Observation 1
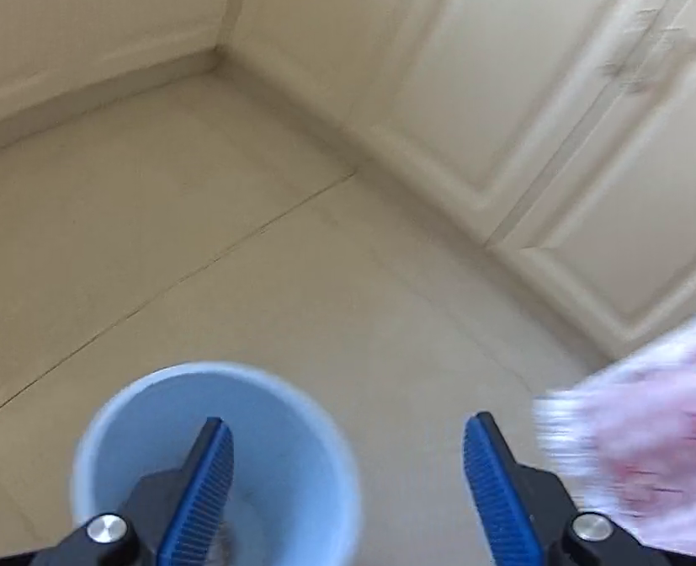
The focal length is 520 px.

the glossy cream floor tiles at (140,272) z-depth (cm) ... 80.6
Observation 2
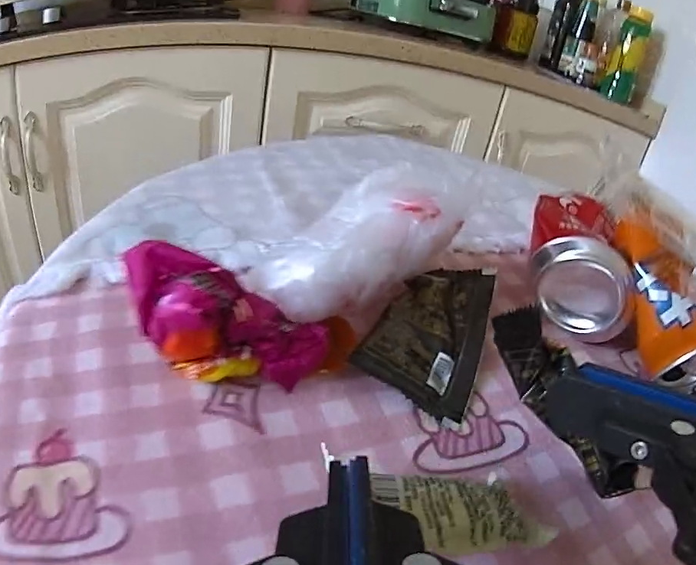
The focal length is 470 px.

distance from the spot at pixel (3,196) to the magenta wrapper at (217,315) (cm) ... 75.8
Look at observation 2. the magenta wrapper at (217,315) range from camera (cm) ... 16.5
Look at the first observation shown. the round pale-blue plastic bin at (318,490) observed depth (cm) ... 48.7
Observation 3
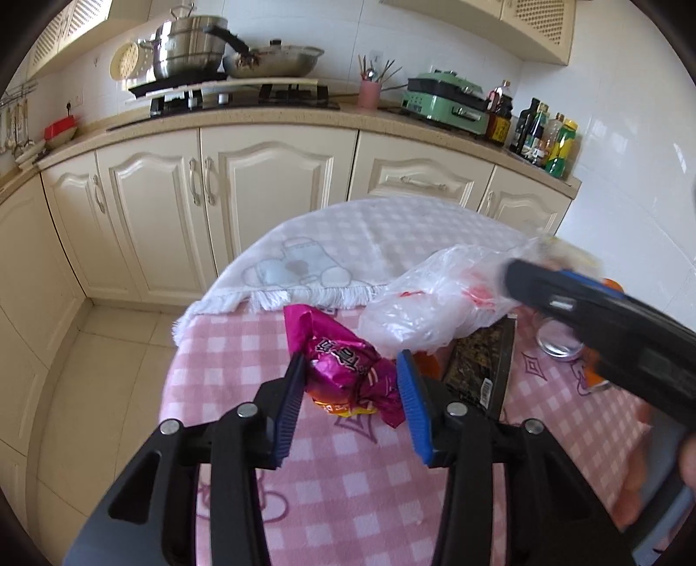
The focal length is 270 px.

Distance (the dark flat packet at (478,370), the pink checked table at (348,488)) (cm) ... 11.4
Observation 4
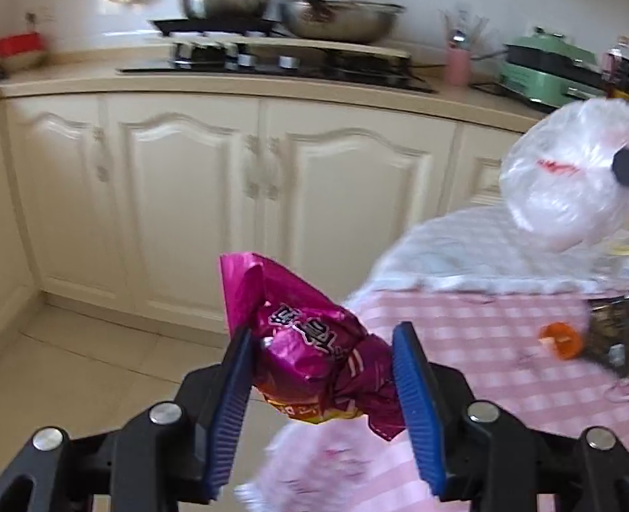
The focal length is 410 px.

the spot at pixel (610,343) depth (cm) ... 26.3
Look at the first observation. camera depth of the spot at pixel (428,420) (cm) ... 83.4
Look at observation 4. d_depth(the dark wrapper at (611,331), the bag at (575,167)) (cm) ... 9.8
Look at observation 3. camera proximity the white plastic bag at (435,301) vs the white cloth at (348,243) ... white plastic bag
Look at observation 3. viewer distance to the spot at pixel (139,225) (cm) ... 65.9
